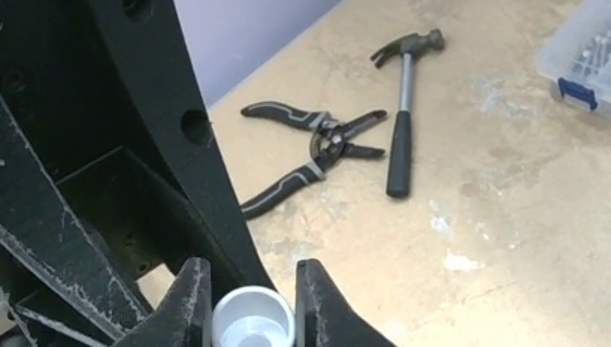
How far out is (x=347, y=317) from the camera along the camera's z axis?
0.11 metres

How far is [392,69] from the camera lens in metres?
0.62

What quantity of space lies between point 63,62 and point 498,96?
450 mm

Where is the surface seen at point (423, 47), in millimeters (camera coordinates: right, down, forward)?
(106, -114, 603)

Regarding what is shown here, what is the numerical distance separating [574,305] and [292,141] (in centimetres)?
29.6

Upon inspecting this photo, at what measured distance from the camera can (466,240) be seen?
1.626 feet

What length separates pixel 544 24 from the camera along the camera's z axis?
568 mm

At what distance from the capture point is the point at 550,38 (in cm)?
55.8

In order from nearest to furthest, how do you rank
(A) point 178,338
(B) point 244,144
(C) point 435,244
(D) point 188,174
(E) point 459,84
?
(A) point 178,338 → (D) point 188,174 → (C) point 435,244 → (E) point 459,84 → (B) point 244,144

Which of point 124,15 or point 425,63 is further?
point 425,63

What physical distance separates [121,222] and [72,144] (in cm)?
3.0

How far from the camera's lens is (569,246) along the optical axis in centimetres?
45.8

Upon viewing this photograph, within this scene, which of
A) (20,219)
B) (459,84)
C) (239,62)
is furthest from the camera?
(239,62)

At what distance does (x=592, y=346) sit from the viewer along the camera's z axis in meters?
0.42

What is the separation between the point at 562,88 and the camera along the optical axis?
485mm

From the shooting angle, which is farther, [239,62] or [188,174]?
[239,62]

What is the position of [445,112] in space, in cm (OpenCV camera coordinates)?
(11.9, -5.1, 56.6)

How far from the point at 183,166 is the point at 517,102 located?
0.43 metres

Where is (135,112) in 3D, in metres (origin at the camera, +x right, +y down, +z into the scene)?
(-0.042, -0.015, 0.157)

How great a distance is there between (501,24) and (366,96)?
5.20 inches

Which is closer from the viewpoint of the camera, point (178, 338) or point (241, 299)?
point (178, 338)

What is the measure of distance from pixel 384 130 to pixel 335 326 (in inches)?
19.32

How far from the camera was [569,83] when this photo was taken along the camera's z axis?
0.48 metres
